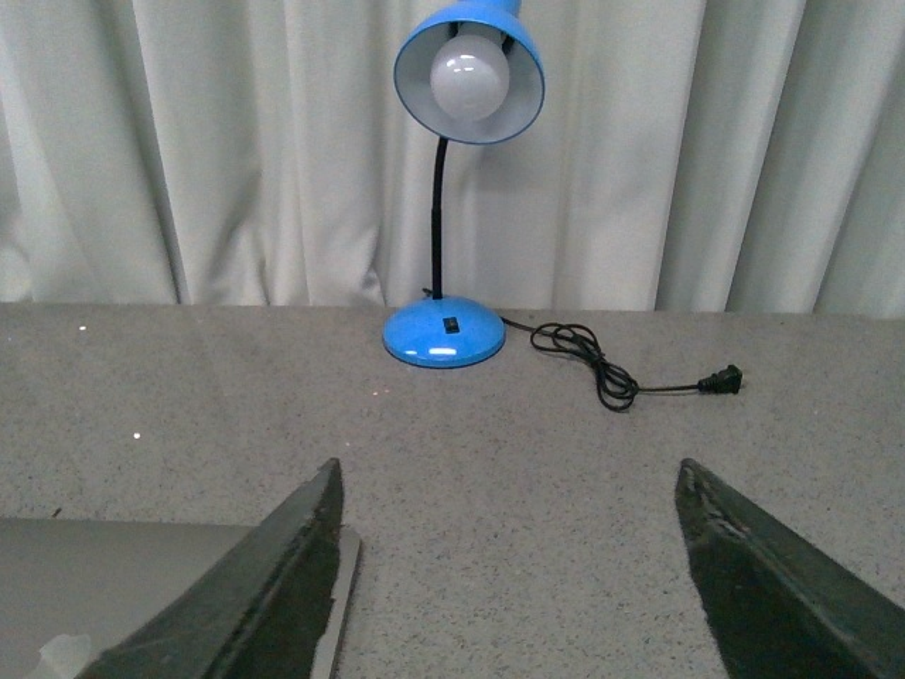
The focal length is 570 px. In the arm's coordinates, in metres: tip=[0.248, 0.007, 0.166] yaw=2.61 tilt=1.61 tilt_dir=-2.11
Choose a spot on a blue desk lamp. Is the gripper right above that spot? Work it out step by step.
Blue desk lamp: at (470, 71)
Where the gripper would land: below the image
Error right in the image ≈ 0.005 m
Error up in the image ≈ 0.372 m
Image right, in the arm's axes = (cos(yaw), sin(yaw)) = (cos(2.61), sin(2.61)) = (-0.862, 0.507)
Image up, in the arm's axes = (-sin(yaw), cos(yaw)) = (-0.507, -0.862)
Move = error right · image right + error up · image up = 0.005 · (-0.862, 0.507) + 0.372 · (-0.507, -0.862) = (-0.193, -0.318) m
Goal = tip + move = (0.248, 0.007) + (-0.193, -0.318) = (0.055, -0.311) m
Length of the move = √((-0.193)² + (-0.318)²) = 0.372 m
Lined up (within 0.02 m)? 0.372 ≥ 0.02, so no
